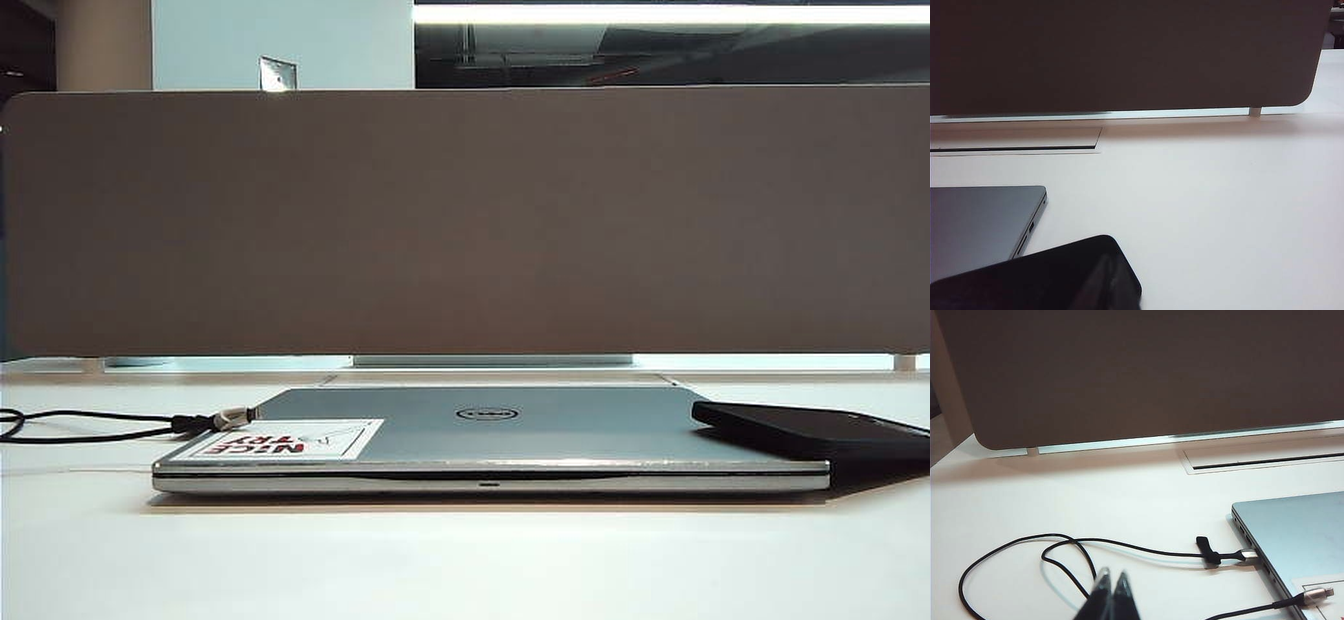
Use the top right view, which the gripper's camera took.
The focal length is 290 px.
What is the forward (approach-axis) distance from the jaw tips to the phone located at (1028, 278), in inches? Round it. 4 inches more.
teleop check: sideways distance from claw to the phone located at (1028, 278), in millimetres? Roughly 90 millimetres to the left.
